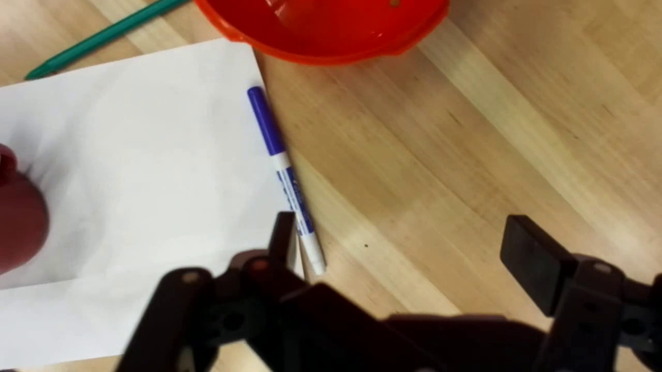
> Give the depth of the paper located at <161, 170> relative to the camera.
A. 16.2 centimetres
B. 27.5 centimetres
B
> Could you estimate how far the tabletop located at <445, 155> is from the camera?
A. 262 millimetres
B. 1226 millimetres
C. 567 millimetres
A
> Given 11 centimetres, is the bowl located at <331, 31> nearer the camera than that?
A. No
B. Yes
A
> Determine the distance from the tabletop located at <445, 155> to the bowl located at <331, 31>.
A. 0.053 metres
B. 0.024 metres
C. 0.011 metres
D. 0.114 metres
D
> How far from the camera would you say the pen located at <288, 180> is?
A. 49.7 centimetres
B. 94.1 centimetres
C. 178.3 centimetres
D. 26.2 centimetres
D
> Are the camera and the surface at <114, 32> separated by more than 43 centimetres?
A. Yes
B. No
B
